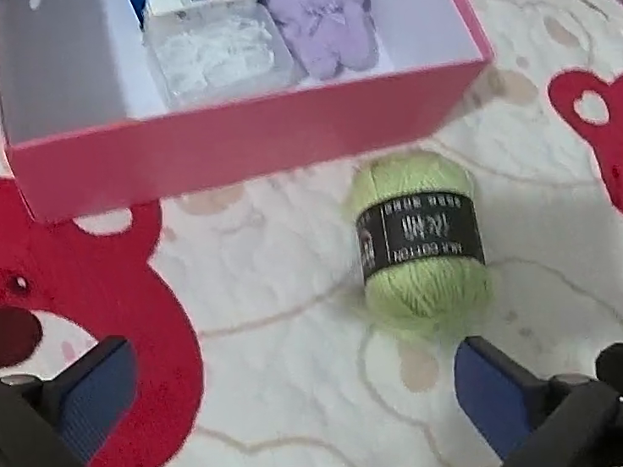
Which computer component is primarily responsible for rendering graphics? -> The graphics processing unit (GPU).
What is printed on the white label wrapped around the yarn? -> The label is black, not white; it has pale lettering that includes the word "cotton".
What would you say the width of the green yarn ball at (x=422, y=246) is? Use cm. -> 6.9cm
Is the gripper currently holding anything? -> No, the gripper is open and there is nothing between its fingers.
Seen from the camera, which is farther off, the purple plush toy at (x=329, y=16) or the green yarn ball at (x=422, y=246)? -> The purple plush toy
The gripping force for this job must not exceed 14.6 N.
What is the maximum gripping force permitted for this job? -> 14.6 N
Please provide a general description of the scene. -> A ball of yarn with a printed label rests on a pale, patterned fabric surface decorated with red cartoon-like shapes. Behind it is an open pink box containing a clear plastic container and a soft purple toy. Two gripper fingers are visible at the lower corners of the view.
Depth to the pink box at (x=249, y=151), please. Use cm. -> 34.7cm
